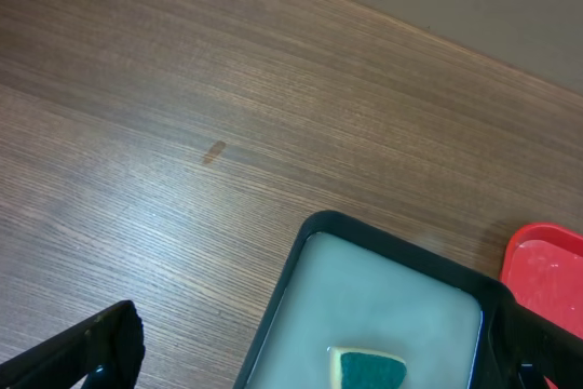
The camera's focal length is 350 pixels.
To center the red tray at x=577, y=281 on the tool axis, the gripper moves 25.2 centimeters right and 15.0 centimeters down.
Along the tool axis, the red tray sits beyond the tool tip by 19.5 centimeters.
